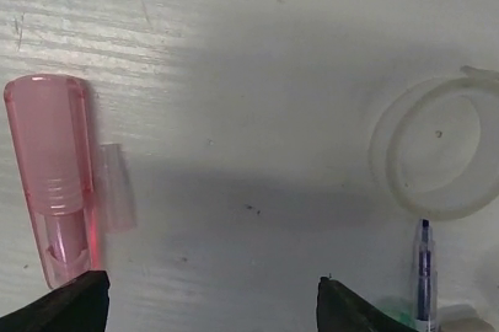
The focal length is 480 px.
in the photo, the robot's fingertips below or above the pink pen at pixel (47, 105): Below.
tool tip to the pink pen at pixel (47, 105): 0.084m.
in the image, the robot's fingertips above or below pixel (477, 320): Above.
